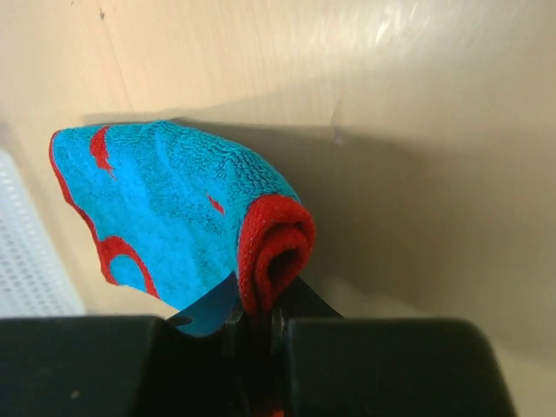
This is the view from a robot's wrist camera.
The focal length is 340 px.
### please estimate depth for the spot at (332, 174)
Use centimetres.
approximately 12.6 centimetres

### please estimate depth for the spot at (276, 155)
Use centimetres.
approximately 14.0 centimetres

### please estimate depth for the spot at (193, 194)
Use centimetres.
approximately 16.2 centimetres

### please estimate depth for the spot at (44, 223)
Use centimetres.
approximately 46.7 centimetres

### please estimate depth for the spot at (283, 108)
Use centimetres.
approximately 12.7 centimetres

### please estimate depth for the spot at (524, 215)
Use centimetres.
approximately 9.1 centimetres

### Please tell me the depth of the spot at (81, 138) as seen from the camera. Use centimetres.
approximately 21.7 centimetres

